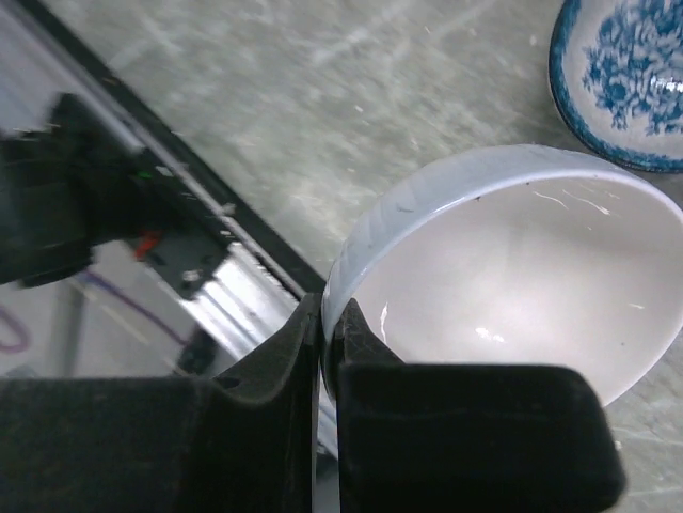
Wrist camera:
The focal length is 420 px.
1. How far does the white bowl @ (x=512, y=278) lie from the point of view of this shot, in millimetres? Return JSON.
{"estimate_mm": 167}
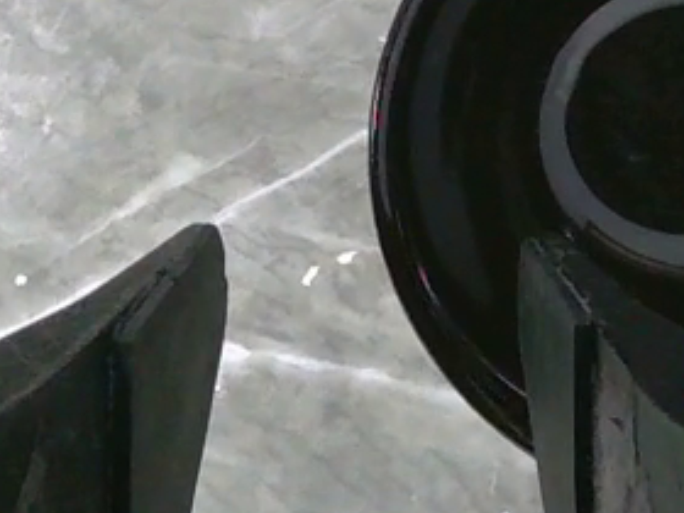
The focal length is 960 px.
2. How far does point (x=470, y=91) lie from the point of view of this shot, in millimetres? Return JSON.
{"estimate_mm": 159}
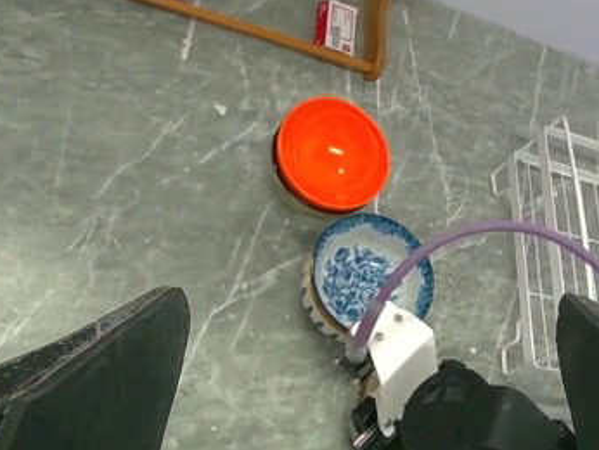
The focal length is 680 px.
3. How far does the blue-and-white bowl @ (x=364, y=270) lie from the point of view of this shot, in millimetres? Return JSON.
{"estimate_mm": 656}
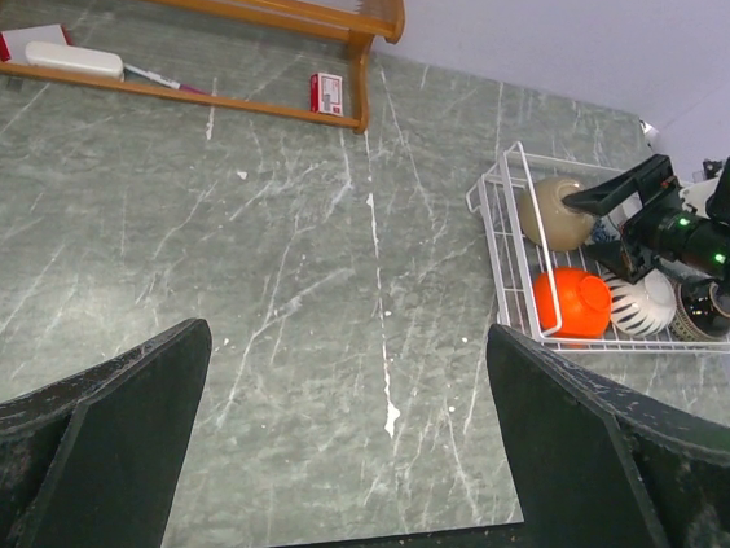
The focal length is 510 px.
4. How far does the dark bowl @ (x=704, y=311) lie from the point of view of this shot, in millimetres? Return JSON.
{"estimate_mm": 734}
